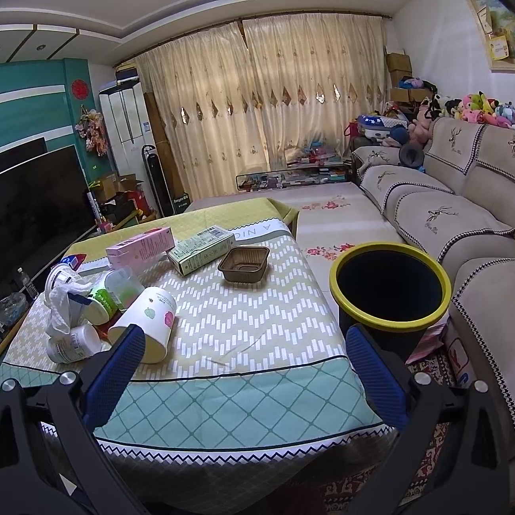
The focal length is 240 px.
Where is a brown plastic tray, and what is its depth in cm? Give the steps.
Pixel: (245, 264)
Endpoints: (219, 262), (267, 265)
Apparent size = sqrt((267 - 219)^2 + (265 - 262)^2) = 48 px
Real size: about 7.8 cm
Distance from the camera = focal length * real size / apparent size = 240 * 7.8 / 48 = 39.0 cm
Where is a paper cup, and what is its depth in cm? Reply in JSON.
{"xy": [147, 320], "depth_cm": 26.4}
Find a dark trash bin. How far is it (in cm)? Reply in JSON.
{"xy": [390, 285], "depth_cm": 48.2}
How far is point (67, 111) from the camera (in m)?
1.782
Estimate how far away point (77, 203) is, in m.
1.891
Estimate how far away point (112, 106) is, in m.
2.123
